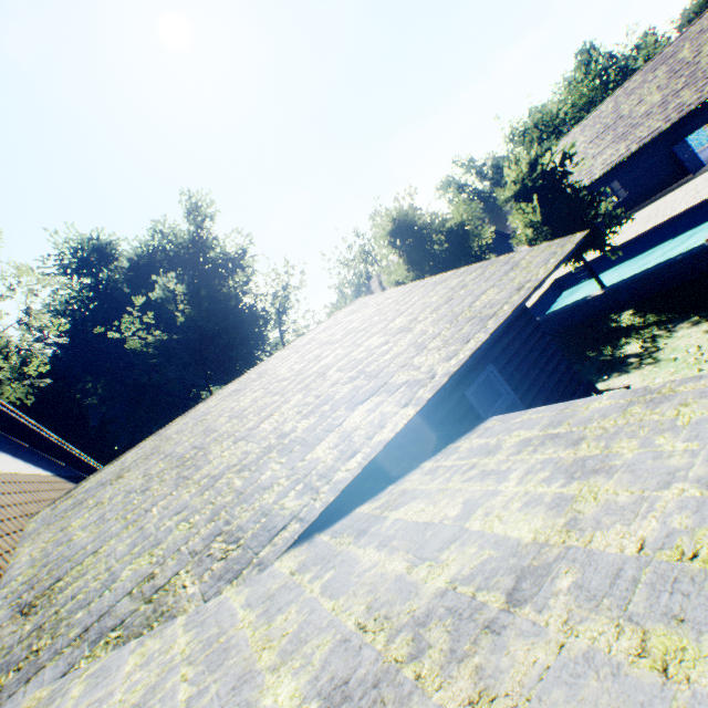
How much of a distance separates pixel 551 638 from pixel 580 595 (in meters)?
0.19

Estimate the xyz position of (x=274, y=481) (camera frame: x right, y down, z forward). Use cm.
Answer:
(-90, 146, 403)

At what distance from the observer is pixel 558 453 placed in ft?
7.42

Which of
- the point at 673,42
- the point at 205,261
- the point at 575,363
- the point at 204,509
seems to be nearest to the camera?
the point at 204,509

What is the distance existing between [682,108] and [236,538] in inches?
1317

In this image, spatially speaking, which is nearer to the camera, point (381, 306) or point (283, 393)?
point (283, 393)

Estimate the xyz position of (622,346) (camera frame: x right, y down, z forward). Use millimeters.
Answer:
(7377, -198, 9734)

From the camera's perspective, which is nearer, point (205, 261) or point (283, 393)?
point (283, 393)

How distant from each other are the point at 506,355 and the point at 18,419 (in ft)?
41.5

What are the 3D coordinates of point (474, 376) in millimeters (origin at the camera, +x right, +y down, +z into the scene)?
(2287, 432, 6746)

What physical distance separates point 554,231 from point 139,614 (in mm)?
14559

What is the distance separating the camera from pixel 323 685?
1.38 m

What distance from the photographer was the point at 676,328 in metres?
8.77

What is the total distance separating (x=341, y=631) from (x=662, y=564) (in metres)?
1.32

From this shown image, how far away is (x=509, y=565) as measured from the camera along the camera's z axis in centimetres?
150

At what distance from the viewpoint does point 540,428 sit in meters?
2.81

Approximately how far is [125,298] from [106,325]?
4.65 meters

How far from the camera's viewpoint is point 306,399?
5.97 m

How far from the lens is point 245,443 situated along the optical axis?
5.55 metres

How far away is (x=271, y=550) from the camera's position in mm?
3020

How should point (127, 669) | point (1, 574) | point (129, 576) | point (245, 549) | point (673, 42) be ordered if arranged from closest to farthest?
1. point (127, 669)
2. point (245, 549)
3. point (129, 576)
4. point (1, 574)
5. point (673, 42)

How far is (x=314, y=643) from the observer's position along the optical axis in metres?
1.66

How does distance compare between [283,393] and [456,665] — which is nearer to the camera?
[456,665]
